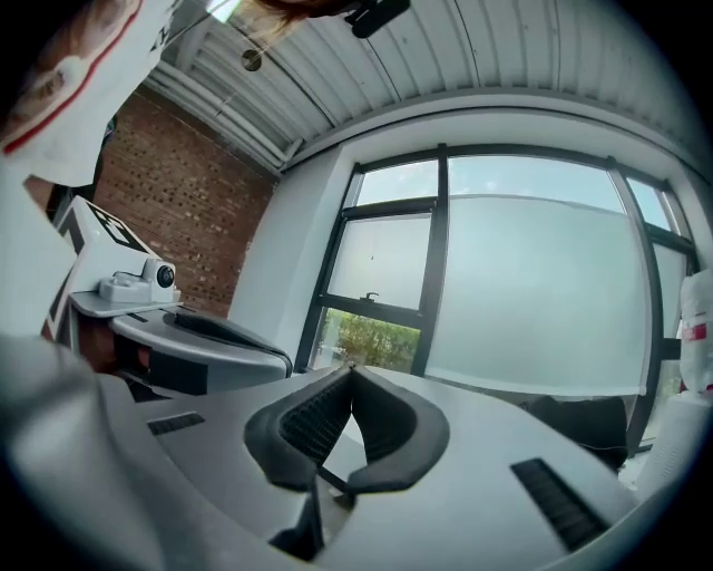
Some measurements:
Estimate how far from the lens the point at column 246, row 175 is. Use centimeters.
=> ~169.4 cm
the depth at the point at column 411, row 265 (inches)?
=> ~44.4 in
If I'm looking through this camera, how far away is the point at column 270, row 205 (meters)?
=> ~1.956 m
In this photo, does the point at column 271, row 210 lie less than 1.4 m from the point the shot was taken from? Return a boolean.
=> false
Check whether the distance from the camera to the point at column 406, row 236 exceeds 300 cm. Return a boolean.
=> false
